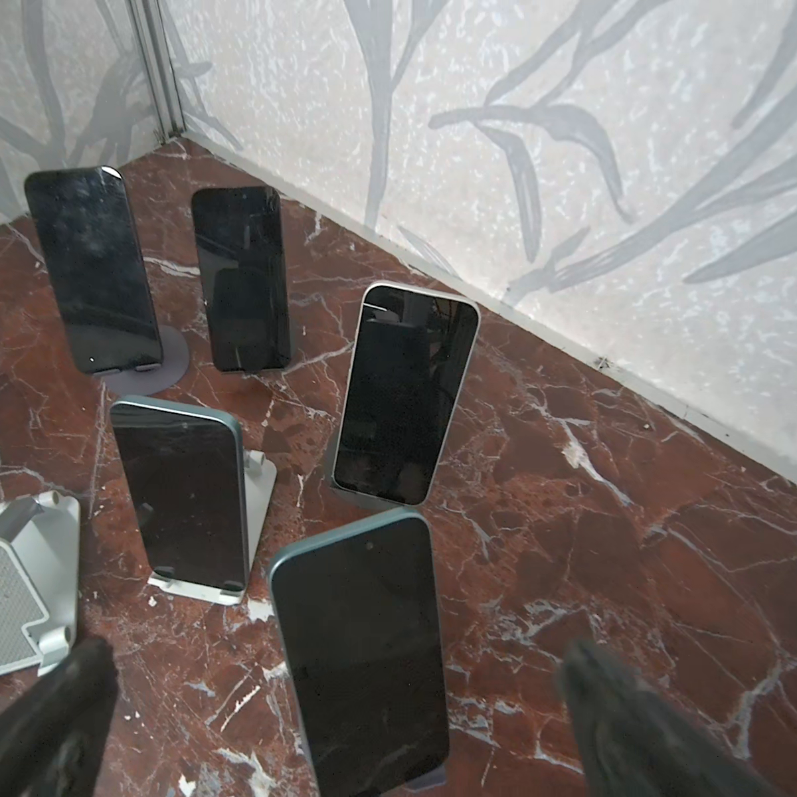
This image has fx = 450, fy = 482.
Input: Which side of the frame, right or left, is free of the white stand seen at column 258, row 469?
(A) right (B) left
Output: (A) right
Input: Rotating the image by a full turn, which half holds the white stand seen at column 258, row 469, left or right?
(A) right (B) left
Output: (B) left
